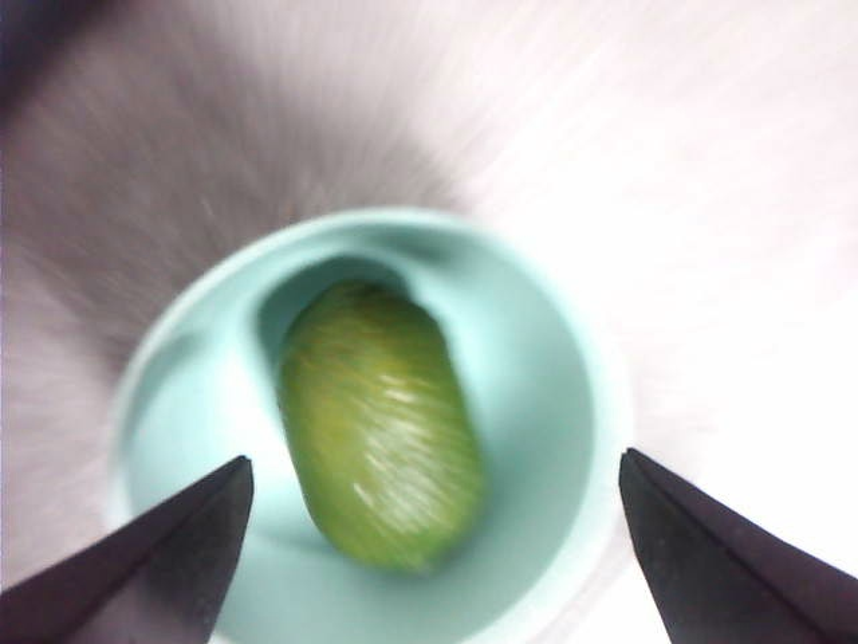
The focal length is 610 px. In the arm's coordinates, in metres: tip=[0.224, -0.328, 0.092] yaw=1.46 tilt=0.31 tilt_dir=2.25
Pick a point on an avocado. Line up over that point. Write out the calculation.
Avocado: pixel (380, 432)
Going straight down, the gripper lands at: (418, 428)
Offset right in the picture ≈ -0.010 m
Offset up in the picture ≈ 0.000 m
Picture right, in the arm's axes = (cos(yaw), sin(yaw)) = (cos(1.46), sin(1.46)) = (0.111, 0.994)
Picture up, in the arm's axes = (-sin(yaw), cos(yaw)) = (-0.994, 0.111)
Move = offset right × picture right + offset up × picture up = -0.010 × (0.111, 0.994) + 0.000 × (-0.994, 0.111) = (-0.001, -0.010) m
Goal = tip + move = (0.224, -0.328) + (-0.001, -0.010) = (0.223, -0.338) m
Length of the move = √((-0.001)² + (-0.010)²) = 0.010 m
Lined up before moving (within 0.02 m)? 0.010 < 0.02, so yes
